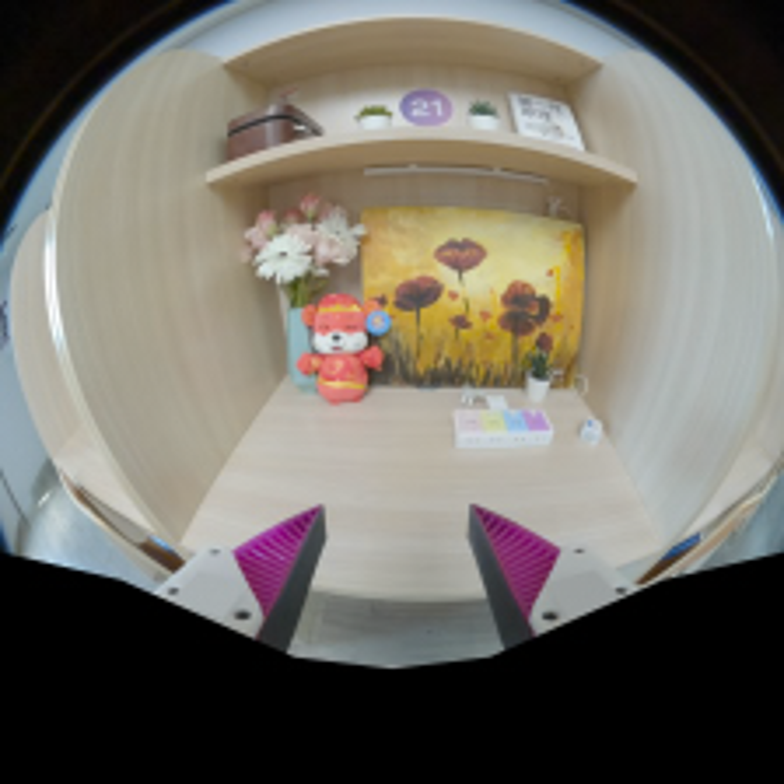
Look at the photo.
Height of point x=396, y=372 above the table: 1.6 inches
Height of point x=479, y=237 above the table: 13.1 inches
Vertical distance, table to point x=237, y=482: 0.0 inches
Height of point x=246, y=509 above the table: 0.0 inches
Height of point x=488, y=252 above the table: 11.9 inches
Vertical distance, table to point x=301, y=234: 14.2 inches
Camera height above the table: 14.5 inches
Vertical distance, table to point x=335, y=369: 3.3 inches
